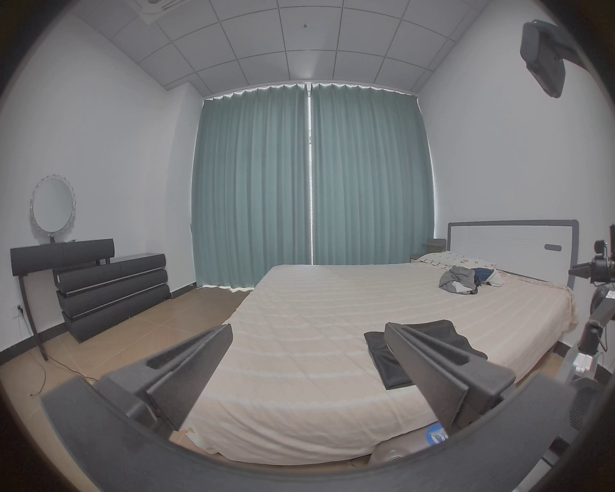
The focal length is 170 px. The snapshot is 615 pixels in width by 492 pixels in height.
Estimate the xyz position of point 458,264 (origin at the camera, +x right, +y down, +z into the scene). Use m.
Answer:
(1.290, 0.156, 1.100)

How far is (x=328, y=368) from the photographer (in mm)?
350

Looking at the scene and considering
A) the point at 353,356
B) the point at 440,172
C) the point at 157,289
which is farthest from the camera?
the point at 440,172

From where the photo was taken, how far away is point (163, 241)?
5.171 ft

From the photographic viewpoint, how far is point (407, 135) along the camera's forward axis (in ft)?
5.949

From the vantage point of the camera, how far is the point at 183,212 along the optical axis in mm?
1862

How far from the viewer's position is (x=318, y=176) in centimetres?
191.8

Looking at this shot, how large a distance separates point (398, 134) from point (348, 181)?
3.448ft

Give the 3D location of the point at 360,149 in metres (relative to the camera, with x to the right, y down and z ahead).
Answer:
(0.687, -1.218, 1.867)

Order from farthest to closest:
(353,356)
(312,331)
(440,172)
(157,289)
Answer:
(440,172), (157,289), (312,331), (353,356)

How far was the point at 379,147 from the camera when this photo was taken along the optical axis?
1.852m

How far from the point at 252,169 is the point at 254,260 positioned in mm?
1151

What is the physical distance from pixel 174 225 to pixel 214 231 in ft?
1.709

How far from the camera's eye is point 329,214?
6.437 ft

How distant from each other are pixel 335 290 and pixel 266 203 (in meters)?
1.455

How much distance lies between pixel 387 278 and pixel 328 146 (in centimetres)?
167.8

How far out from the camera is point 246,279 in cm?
208.3

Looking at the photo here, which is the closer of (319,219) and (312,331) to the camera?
(312,331)

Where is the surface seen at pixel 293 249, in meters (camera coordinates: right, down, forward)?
(-0.159, 0.038, 2.016)

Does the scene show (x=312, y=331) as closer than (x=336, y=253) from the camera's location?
Yes

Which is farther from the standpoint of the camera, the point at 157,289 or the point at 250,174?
the point at 250,174

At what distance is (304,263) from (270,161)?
4.426ft

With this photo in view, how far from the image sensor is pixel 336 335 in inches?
19.37
